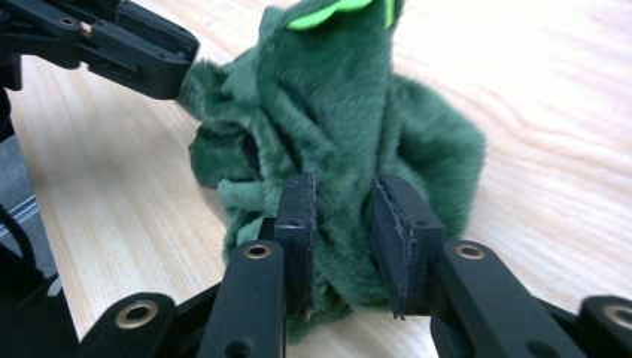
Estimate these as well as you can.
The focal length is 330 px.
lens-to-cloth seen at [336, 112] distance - 12.4cm.
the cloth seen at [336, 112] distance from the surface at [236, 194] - 5.3cm.
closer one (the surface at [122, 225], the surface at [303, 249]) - The surface at [303, 249].
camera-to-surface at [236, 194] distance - 13.5cm.
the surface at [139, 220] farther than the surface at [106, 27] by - 6.1cm.
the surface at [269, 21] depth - 12.9cm.
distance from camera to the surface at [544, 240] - 14.4cm.
